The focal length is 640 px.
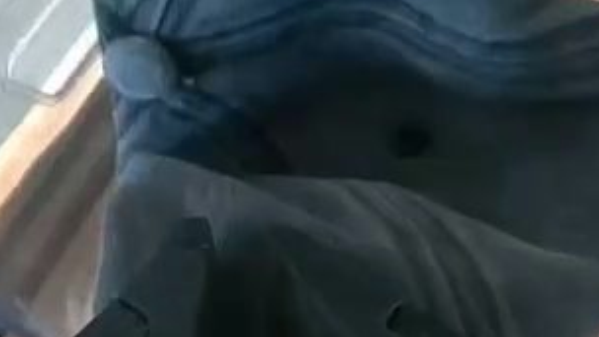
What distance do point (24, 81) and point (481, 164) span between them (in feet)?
0.54

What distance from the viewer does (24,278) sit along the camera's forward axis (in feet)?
0.63

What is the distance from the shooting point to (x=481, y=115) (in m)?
0.13

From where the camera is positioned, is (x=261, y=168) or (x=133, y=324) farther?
(x=261, y=168)

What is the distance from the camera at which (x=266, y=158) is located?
4.90 inches

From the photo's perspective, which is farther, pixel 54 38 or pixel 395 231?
pixel 54 38

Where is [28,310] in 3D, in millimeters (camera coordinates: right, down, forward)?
(-85, 45, 191)

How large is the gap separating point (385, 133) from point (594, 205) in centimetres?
4.1

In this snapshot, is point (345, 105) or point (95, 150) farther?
point (95, 150)

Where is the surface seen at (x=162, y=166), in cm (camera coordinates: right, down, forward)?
(-2.6, 0.0, 11.7)

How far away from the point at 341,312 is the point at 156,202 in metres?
0.05

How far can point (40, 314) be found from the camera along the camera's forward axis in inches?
7.56

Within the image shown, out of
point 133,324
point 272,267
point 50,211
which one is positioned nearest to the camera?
point 133,324

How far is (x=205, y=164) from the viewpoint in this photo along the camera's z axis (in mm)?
121

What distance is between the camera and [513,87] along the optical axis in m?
0.13

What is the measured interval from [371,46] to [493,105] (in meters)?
0.03

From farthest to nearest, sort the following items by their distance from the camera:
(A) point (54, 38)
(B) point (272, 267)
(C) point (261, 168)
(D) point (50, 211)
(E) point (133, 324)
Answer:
(A) point (54, 38)
(D) point (50, 211)
(C) point (261, 168)
(B) point (272, 267)
(E) point (133, 324)

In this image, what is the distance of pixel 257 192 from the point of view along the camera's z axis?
11.2 centimetres

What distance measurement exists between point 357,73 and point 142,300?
2.84 inches

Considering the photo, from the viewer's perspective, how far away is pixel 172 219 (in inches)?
4.28

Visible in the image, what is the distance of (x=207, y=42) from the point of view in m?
0.12

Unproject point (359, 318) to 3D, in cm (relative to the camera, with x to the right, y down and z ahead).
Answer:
(0.6, 1.7, 7.5)

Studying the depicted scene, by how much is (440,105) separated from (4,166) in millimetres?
143
